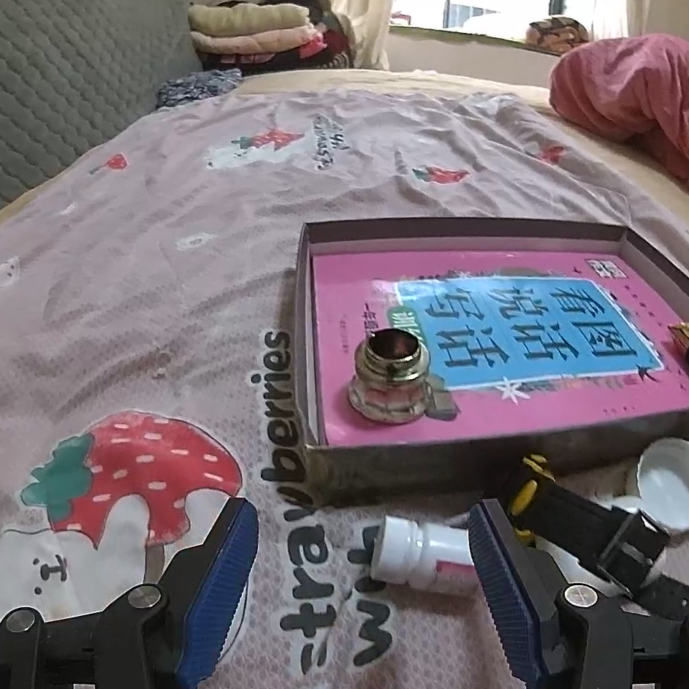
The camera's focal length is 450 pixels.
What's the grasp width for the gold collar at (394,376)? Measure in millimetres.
36 mm or so.
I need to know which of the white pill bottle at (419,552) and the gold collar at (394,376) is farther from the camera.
Probably the gold collar.
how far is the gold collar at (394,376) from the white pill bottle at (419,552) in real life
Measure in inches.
About 3.4 in.
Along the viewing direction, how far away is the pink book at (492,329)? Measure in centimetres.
Roughly 28.3 cm from the viewpoint.
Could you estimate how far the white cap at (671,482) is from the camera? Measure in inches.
The depth is 7.8 in.
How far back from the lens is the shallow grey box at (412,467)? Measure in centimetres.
Roughly 18.7 cm from the viewpoint.
